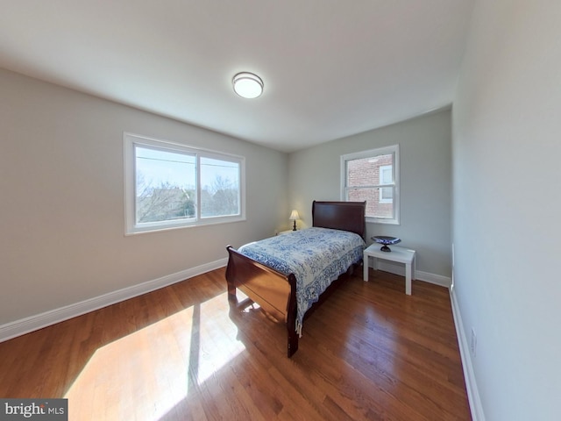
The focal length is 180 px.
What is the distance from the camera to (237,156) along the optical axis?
3479 mm

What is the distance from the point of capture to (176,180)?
9.16 ft

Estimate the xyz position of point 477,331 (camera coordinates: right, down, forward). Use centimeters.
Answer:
(120, 73, 110)

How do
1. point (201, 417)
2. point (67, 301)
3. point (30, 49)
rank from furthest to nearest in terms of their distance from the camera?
point (67, 301)
point (30, 49)
point (201, 417)

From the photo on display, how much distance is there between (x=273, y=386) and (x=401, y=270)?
253 cm

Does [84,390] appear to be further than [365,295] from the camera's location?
No

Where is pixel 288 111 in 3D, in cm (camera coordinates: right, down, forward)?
(11, -133, 244)

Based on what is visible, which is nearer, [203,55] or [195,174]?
[203,55]

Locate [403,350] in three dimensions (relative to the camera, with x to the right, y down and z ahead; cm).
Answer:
(104, 118, 153)

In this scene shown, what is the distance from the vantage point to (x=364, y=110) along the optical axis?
2.41 metres

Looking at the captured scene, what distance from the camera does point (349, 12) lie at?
118 centimetres

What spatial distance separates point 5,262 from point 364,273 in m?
4.00

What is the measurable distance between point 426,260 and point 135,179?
4.21 m

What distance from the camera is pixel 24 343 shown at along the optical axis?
5.37 feet

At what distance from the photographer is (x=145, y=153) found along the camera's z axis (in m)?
2.51

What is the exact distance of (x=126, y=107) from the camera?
7.51 feet

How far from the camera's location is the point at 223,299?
2.30m

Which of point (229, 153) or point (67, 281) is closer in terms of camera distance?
point (67, 281)

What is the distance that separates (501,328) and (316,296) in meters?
1.28

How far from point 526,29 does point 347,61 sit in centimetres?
126

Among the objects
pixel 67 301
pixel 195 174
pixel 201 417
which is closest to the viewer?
pixel 201 417

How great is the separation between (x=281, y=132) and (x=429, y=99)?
2031 mm

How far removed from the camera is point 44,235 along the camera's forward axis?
1840 millimetres
